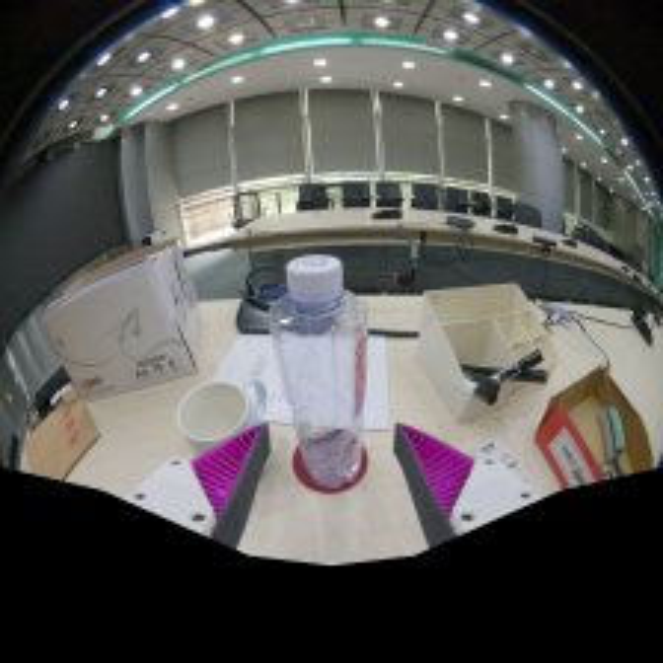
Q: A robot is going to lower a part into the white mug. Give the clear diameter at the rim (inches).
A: 3.1
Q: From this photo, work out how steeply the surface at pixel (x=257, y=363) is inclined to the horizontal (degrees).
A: 1
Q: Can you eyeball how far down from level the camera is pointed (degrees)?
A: 33
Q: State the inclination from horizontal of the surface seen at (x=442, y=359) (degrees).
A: 88
